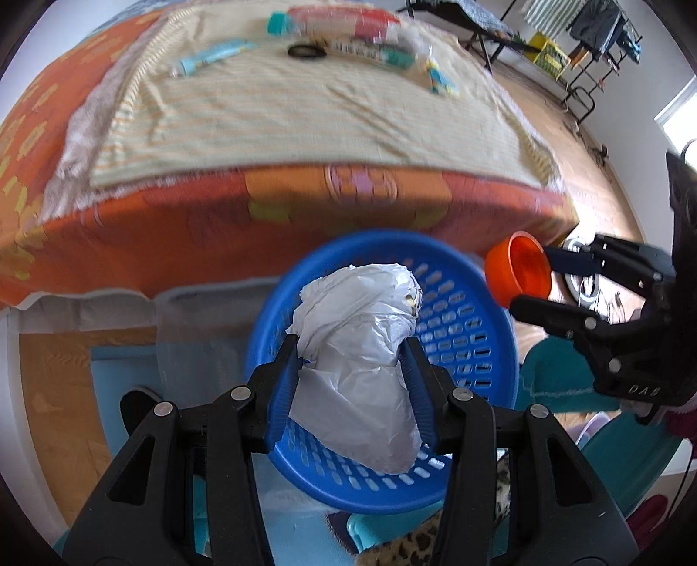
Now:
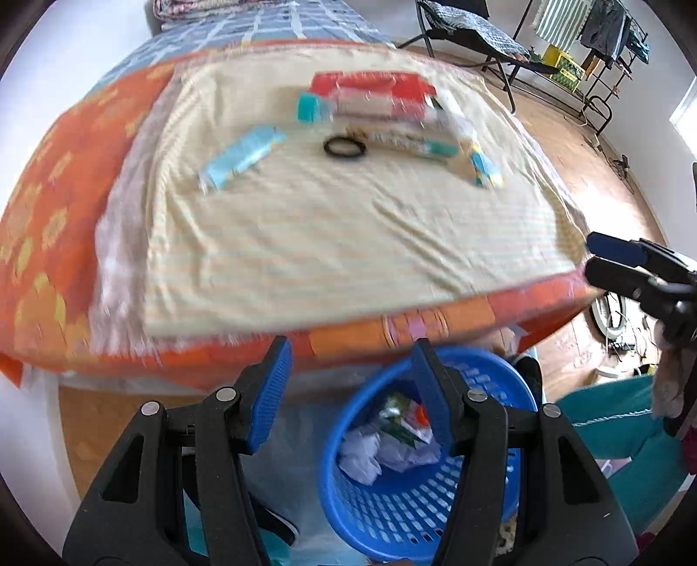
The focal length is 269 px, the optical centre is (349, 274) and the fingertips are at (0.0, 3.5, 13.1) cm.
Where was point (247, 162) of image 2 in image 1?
[216, 57]
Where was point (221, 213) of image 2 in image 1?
[185, 89]
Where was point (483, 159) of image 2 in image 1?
[441, 74]
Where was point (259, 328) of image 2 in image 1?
[197, 167]
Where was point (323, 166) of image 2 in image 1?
[284, 62]
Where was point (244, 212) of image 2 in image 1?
[206, 88]
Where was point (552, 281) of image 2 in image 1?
[515, 187]
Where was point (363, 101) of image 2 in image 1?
[328, 17]
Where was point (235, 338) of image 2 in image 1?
[172, 180]
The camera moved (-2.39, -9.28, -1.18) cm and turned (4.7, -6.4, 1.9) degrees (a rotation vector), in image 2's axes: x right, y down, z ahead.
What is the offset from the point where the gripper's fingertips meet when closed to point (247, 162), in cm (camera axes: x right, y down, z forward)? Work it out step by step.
Match in image 1: (216, 57)
Lens distortion: too large to triangulate
Estimated depth ≈ 21.9 cm
Right of the camera ≈ -9.4 cm
Down from the camera ≈ -10.3 cm
From the fingertips = (right, down, depth) − fingertips = (-9.4, -10.3, 21.9) − (0.0, 3.5, 13.1) = (-9.4, -13.8, 8.8) cm
Between the fingers? no
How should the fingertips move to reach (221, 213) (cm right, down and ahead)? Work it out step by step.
Match in image 1: (185, 89)
Lens distortion: too large to triangulate
Estimated depth ≈ 20.1 cm
Right of the camera ≈ -10.6 cm
Down from the camera ≈ -5.1 cm
From the fingertips = (right, down, depth) − fingertips = (-10.6, -5.1, 20.1) − (0.0, 3.5, 13.1) = (-10.6, -8.6, 7.0) cm
Between the fingers? no
